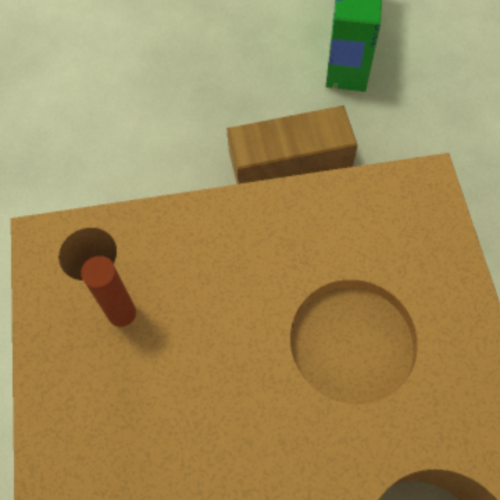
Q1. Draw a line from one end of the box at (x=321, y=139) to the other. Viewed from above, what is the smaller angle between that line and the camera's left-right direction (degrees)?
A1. 13

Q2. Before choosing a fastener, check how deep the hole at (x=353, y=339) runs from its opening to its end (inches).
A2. 0.3

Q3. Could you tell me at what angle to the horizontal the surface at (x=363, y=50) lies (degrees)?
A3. 90

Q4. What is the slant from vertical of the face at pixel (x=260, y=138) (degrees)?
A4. 90

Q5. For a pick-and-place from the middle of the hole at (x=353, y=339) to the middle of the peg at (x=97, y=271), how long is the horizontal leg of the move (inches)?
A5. 3.2

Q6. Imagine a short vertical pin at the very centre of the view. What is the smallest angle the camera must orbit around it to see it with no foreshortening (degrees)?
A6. 67

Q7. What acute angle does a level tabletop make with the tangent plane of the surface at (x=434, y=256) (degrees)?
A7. 0

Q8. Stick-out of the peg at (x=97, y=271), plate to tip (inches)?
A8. 1.6

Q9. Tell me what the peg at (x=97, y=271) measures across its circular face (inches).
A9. 0.4

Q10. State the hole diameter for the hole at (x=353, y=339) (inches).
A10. 1.8

